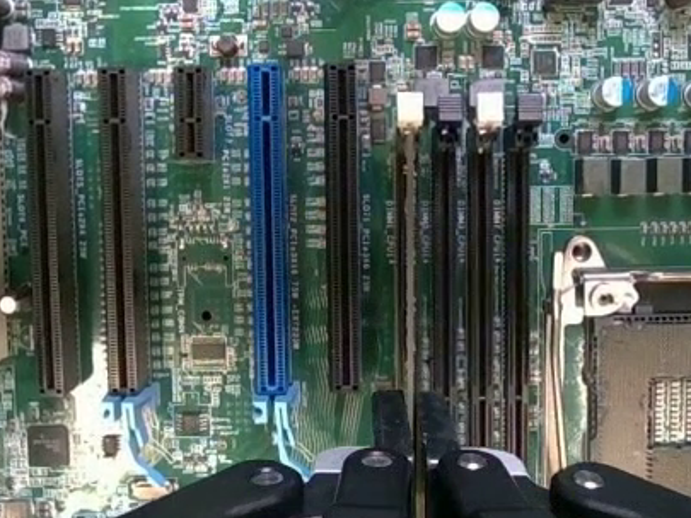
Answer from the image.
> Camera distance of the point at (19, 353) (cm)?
Around 19.4 cm.
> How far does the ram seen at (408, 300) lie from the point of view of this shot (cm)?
Around 18.9 cm.
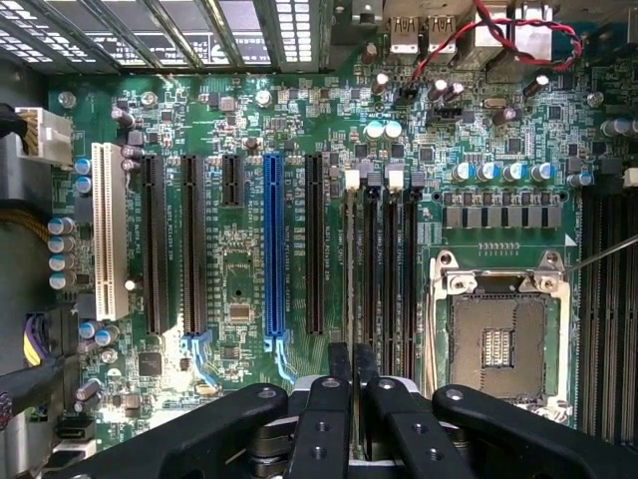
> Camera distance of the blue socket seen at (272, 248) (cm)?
Around 19.5 cm.
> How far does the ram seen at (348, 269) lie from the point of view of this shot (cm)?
Around 19.8 cm.
